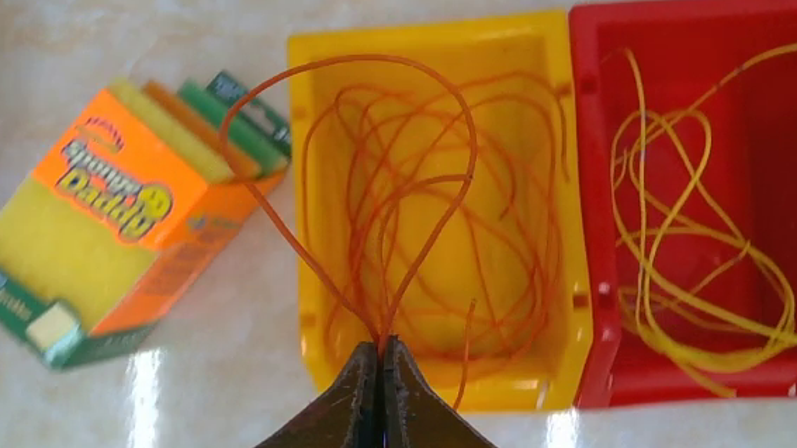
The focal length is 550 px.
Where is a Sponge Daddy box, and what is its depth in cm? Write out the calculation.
Position in the image: (132, 204)
Edge pixels: (18, 338), (192, 134)
Span in the image = √((192 - 18)² + (338 - 134)²) = 268 px
True span ≈ 12.4 cm
Depth = focal length · true span / span in the image = 550 · 12.4 / 268 = 25.4 cm
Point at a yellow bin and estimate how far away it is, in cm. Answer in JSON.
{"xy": [501, 59], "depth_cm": 24.7}
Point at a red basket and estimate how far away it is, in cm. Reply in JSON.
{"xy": [776, 174], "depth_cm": 26.1}
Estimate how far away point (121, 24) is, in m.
0.323
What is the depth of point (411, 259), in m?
0.304
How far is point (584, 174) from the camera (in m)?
0.226
